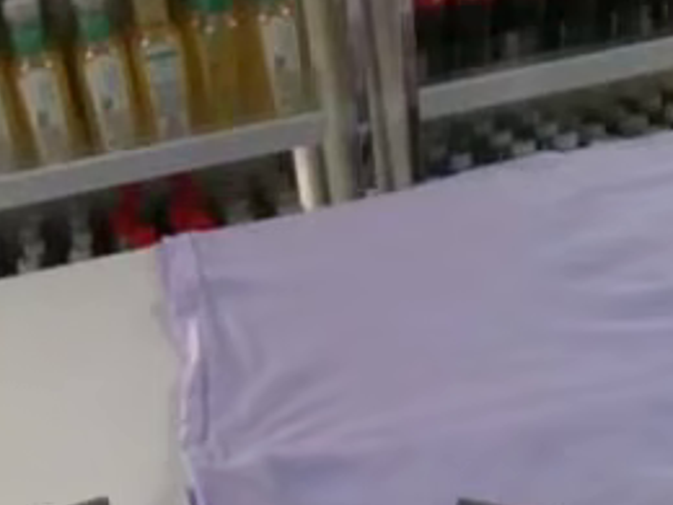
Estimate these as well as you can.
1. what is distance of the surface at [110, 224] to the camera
roughly 48 in
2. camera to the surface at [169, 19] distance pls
roughly 41 in
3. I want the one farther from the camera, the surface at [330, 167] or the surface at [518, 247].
the surface at [330, 167]
